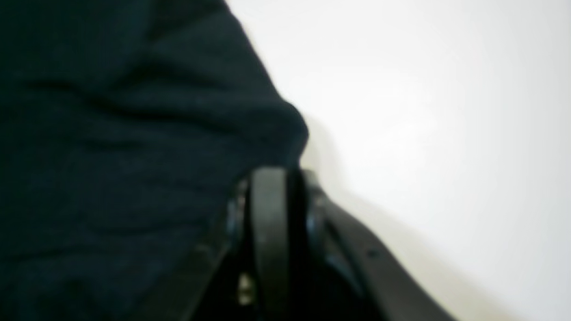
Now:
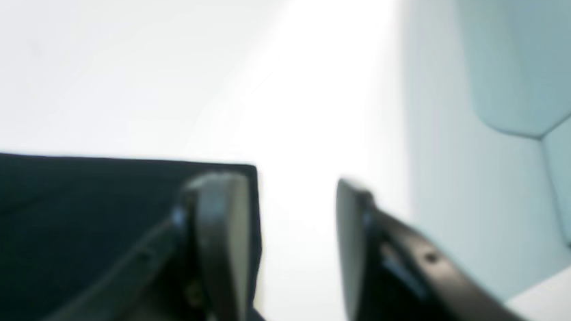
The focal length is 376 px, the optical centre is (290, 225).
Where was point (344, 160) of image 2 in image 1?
[428, 69]
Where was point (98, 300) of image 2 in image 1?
on the gripper
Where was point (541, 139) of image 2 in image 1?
out of view
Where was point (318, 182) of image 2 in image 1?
[372, 132]
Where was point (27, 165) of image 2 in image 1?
out of view
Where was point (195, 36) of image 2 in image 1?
out of view
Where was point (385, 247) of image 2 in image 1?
on the gripper
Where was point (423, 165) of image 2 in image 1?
out of view
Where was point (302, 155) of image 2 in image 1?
[331, 74]
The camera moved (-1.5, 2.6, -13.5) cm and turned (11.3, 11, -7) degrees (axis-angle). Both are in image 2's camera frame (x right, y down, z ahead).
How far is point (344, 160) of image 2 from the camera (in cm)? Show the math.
In image 1: (428, 69)
Lens distortion: small
With the camera's turn undone = (428, 69) rotated by (-11.3, -11, 7) degrees = (357, 168)
Shift in x = 357 − 344 = 13 px
Pixels from centre = 357 − 290 = 67 px
Depth = (focal length × move right − pixels from centre × move ahead) ÷ shift = (376 × (-1.5) − 67 × (-13.5)) ÷ 13 = (-564 − (-904.5)) ÷ 13 = 340.5 ÷ 13 = 26.2 cm
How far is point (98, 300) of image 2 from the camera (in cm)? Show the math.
In image 1: it moves with the camera, so can't triangulate
Estimated depth ≈ 6.9 cm
